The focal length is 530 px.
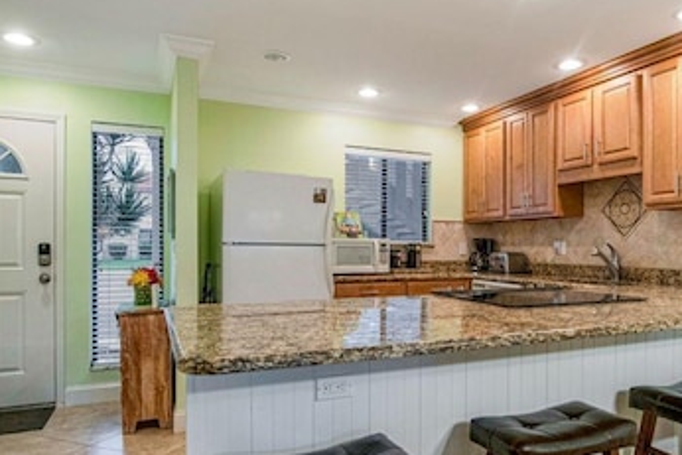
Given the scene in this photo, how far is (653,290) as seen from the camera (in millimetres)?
2972

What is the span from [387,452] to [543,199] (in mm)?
3093

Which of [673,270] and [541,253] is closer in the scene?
[673,270]

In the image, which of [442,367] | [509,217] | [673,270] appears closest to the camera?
[442,367]

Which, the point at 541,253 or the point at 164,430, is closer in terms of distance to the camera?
the point at 164,430

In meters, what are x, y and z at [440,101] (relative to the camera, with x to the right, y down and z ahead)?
(0.85, -1.04, 4.44)

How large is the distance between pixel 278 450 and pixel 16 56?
337 centimetres

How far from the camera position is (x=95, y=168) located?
4.11 meters

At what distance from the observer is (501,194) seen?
4.44 meters

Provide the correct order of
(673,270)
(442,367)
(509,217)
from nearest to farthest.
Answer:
(442,367) < (673,270) < (509,217)

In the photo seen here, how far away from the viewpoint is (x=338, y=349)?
1.37 meters

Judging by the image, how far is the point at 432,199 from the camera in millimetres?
4969

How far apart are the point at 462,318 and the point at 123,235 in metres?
3.10

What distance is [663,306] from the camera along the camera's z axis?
2.17 metres

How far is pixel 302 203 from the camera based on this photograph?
375cm

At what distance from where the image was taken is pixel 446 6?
8.81 ft

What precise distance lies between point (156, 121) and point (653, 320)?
144 inches

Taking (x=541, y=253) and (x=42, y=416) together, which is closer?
(x=42, y=416)

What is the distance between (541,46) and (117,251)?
329 centimetres

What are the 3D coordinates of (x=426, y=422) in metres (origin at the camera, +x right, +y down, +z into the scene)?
(0.29, 0.64, 1.70)

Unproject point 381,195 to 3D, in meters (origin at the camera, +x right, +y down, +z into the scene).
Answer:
(0.39, -0.28, 4.85)

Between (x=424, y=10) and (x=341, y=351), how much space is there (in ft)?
6.64

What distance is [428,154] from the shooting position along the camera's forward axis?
4986 mm
